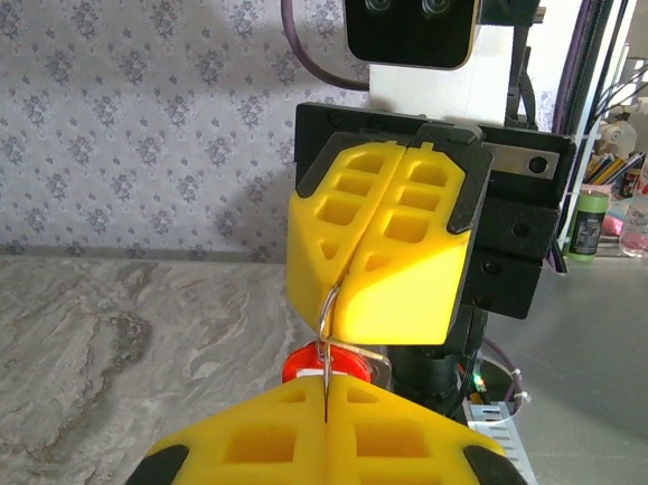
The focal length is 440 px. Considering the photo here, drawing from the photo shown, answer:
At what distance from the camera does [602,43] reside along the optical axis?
0.57 metres

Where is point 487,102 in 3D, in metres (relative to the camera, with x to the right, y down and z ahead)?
(0.061, -0.052, 0.162)

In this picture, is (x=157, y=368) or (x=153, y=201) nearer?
(x=157, y=368)

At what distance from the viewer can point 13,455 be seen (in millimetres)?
407

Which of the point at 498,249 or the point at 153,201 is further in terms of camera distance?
the point at 153,201

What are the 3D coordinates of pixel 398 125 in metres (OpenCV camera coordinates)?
(0.027, -0.042, 0.159)

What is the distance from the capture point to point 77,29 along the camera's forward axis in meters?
0.63

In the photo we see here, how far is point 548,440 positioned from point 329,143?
1.394 ft

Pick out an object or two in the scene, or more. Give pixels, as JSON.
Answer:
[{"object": "keyring", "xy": [303, 363]}]

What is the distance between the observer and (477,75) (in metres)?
0.16

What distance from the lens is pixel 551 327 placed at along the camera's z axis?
57.5 centimetres

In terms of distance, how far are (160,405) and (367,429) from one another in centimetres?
45.3

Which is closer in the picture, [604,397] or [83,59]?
[604,397]

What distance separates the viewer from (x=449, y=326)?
12.3 centimetres

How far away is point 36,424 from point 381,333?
1.569 feet

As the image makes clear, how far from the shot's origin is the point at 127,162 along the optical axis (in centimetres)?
72.3

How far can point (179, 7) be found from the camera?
609mm

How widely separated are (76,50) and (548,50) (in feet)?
2.26
